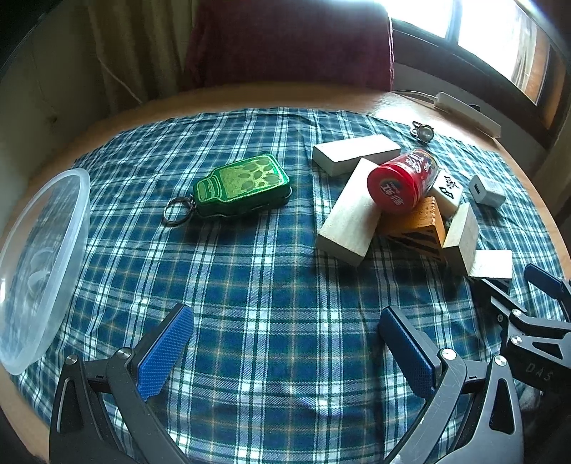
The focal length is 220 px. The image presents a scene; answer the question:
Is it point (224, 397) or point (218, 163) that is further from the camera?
point (218, 163)

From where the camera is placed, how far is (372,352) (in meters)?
0.099

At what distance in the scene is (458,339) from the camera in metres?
0.097

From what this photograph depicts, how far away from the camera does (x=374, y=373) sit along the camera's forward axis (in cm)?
9.2

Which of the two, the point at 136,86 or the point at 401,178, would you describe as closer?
the point at 401,178

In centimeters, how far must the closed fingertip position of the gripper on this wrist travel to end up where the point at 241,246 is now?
4.2

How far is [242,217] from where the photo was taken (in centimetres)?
14.8

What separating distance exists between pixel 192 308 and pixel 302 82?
0.431 meters

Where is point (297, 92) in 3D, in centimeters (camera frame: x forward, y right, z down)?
(30.2, 2.0, -24.7)

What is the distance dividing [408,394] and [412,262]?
85 mm

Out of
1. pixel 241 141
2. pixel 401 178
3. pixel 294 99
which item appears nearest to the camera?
pixel 401 178

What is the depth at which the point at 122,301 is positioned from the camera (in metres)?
0.111

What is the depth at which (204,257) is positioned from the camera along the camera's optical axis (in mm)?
131

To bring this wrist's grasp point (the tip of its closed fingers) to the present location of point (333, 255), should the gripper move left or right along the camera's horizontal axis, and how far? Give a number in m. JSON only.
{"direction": "right", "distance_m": 0.028}

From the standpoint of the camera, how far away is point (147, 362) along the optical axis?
0.061 m

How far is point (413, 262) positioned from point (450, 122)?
1.280ft

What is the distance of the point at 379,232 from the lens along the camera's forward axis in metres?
0.141

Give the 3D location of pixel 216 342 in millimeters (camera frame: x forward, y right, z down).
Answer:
(103, -36, 53)

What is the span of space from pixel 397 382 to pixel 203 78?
2.053ft

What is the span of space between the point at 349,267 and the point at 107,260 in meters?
0.175

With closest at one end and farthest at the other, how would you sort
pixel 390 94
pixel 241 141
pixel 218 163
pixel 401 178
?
pixel 401 178, pixel 218 163, pixel 241 141, pixel 390 94

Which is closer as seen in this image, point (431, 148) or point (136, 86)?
point (431, 148)

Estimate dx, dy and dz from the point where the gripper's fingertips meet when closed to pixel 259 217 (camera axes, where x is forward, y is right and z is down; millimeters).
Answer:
(18, -18, -51)

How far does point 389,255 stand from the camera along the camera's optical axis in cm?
13.2

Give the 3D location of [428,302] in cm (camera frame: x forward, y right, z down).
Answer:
(11.4, 9.0, 3.8)

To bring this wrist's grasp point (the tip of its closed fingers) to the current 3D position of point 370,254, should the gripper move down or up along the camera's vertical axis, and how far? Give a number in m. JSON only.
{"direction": "up", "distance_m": 0.027}

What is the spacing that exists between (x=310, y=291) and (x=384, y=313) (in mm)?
42
